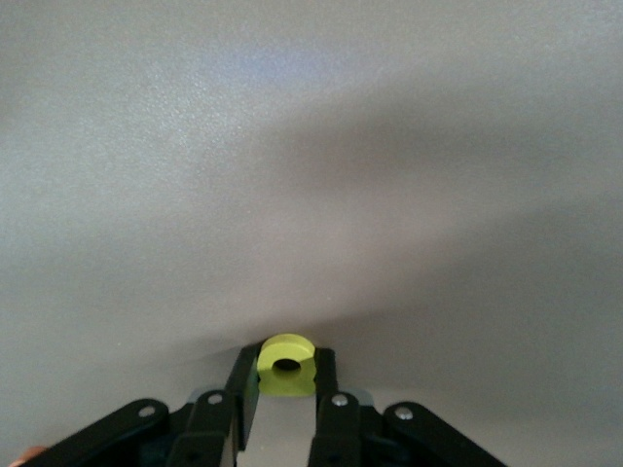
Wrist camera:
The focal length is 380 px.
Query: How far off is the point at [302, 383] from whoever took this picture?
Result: Around 151 mm.
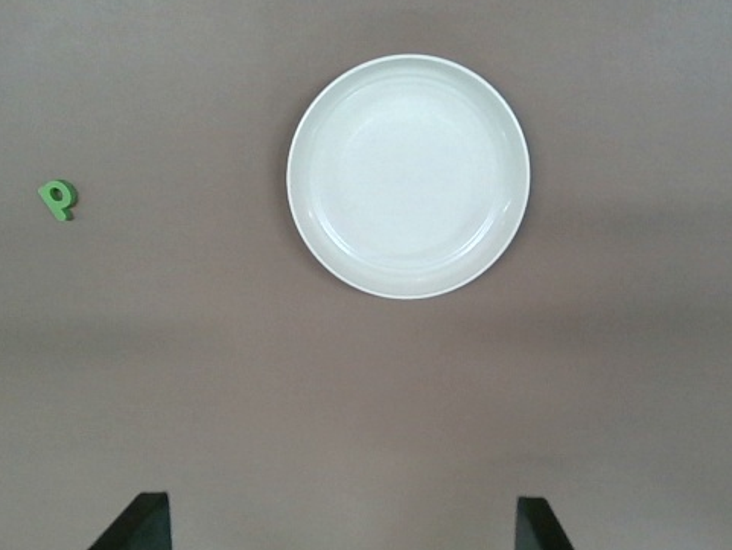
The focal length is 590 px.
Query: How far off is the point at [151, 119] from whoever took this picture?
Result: Around 495 mm.
